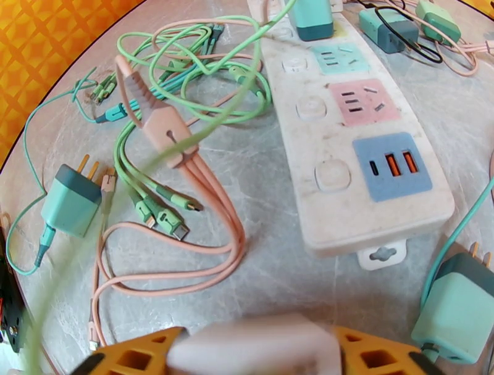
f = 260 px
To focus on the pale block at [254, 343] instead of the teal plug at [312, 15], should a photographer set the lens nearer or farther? nearer
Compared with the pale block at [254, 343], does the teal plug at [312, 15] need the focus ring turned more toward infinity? yes
